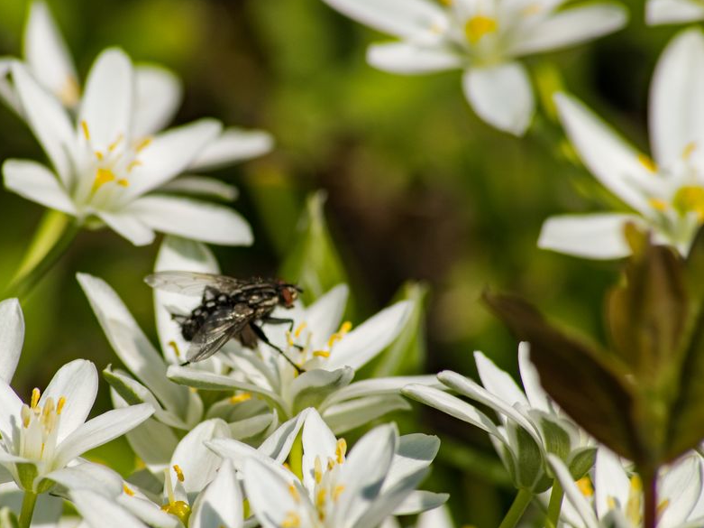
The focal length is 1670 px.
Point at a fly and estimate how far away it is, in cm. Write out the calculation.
Position in the image: (227, 310)
Endpoints: (144, 281), (292, 320)
Apparent size = √((292 − 144)² + (320 − 281)²) = 153 px
True size ≈ 1.8 cm
Depth = focal length × true size / apparent size = 1670 × 1.8 / 153 = 19.6 cm
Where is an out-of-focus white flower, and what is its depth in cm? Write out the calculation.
Position in the image: (116, 161)
Endpoints: (15, 90), (250, 242)
Apparent size = √((250 − 15)² + (242 − 90)²) = 280 px
True size ≈ 3.5 cm
Depth = focal length × true size / apparent size = 1670 × 3.5 / 280 = 20.9 cm
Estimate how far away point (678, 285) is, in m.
0.148
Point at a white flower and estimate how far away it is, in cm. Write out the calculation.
Position in the image: (317, 363)
Endpoints: (169, 374), (428, 376)
Apparent size = √((428 − 169)² + (376 − 374)²) = 259 px
True size ≈ 2.9 cm
Depth = focal length × true size / apparent size = 1670 × 2.9 / 259 = 18.7 cm
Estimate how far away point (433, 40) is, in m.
0.251
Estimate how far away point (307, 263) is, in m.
0.221
